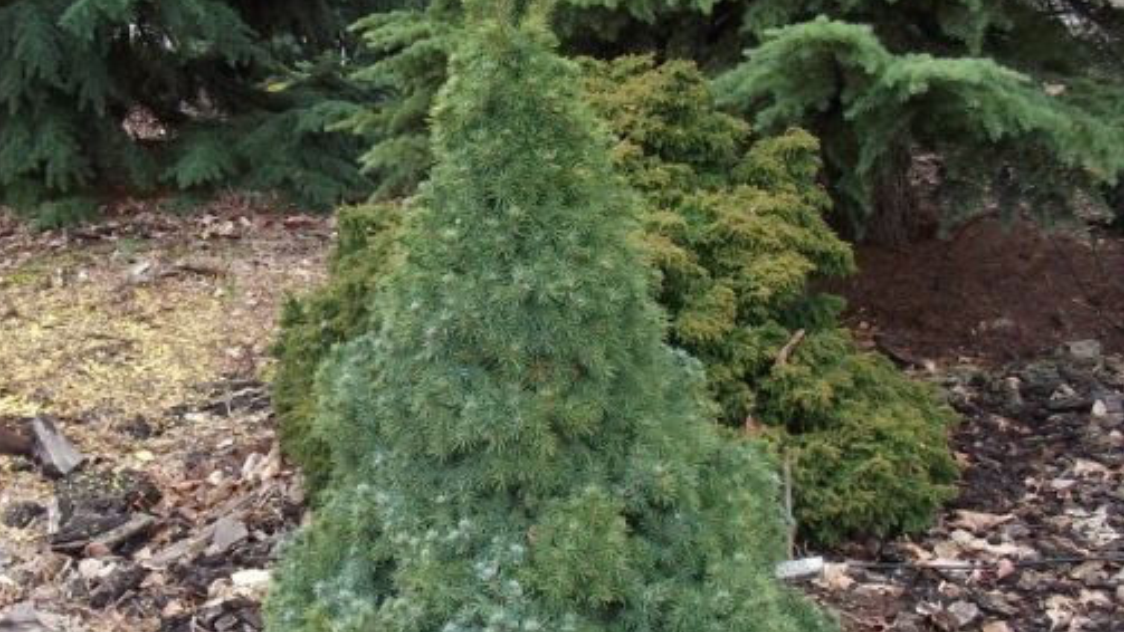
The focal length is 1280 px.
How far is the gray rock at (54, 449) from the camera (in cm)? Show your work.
Edges: (31, 419), (77, 469)
Actual size ≈ 21.6 cm
Size in the image = √((77 − 31)² + (469 − 419)²) = 68 px
Distance from the camera = focal length × actual size ÷ size in the image = 1280 × 21.6 ÷ 68 = 406.6 cm
